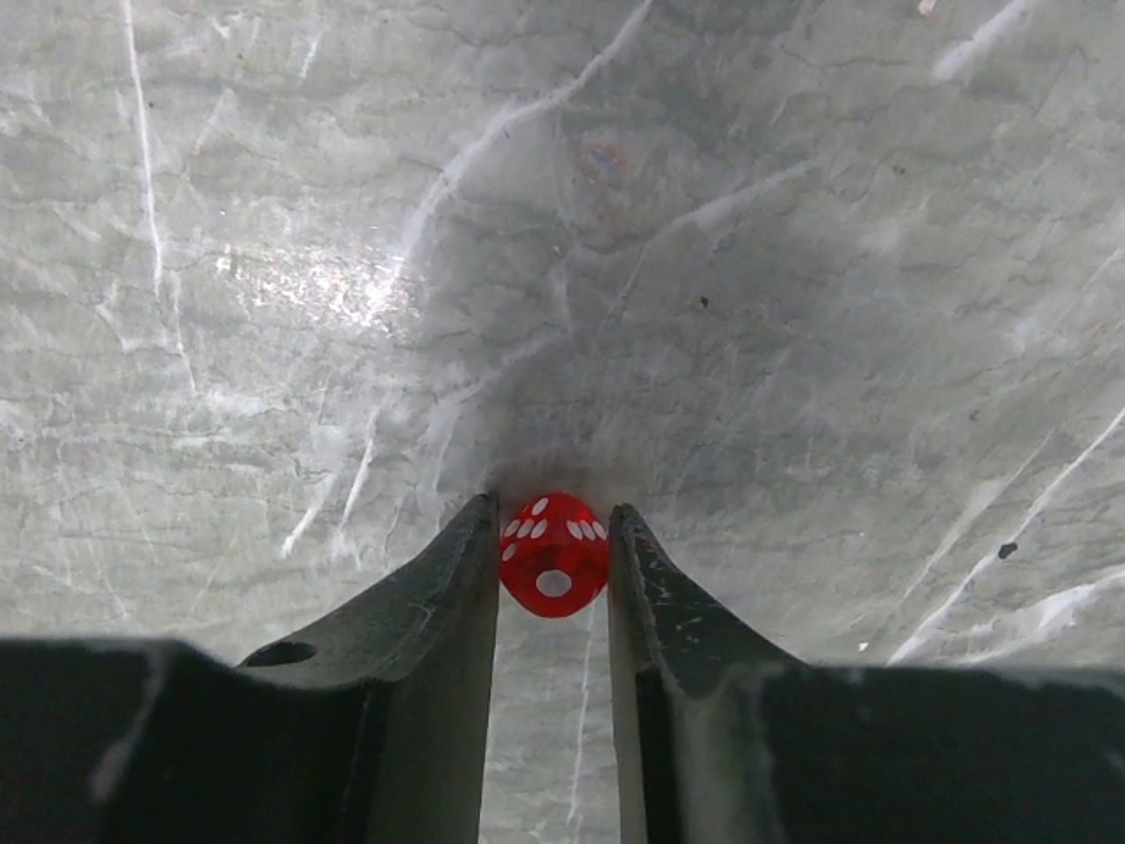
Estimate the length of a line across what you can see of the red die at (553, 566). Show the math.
Actual span ≈ 2.4 cm
Edge pixels: (553, 493), (553, 616)
Span in pixels = 616 − 493 = 123 px
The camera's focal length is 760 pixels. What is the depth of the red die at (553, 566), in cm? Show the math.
Distance = focal length × actual span / span in pixels = 760 × 2.4 / 123 = 14.8 cm
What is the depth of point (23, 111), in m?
0.113
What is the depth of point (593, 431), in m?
0.148
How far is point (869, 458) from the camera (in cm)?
15.5
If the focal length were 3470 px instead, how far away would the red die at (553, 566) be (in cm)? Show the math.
Distance = focal length × actual span / span in pixels = 3470 × 2.4 / 123 = 67.7 cm
